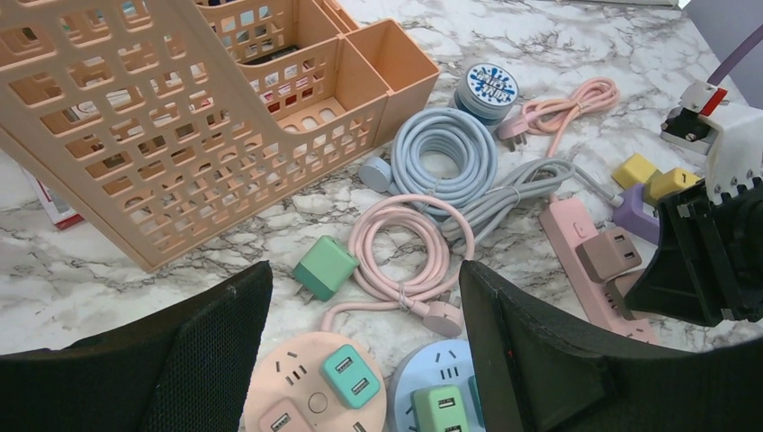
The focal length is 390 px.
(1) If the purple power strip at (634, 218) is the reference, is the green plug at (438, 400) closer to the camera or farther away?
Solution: closer
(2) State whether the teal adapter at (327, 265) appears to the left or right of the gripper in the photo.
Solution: left
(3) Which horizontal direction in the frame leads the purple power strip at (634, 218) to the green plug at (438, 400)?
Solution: left
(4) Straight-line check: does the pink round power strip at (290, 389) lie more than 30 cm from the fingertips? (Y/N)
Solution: N
